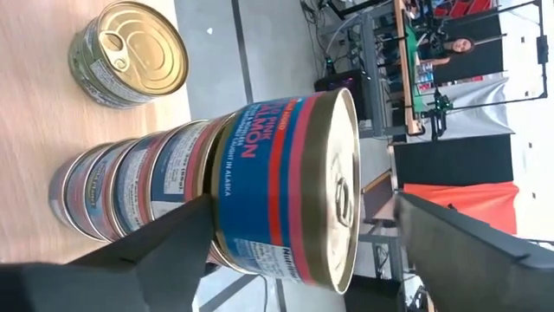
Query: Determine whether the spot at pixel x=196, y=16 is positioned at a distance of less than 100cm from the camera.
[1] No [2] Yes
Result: 1
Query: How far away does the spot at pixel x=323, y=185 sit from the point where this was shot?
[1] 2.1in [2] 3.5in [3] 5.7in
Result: 2
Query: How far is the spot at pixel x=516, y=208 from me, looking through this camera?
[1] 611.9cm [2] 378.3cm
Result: 2
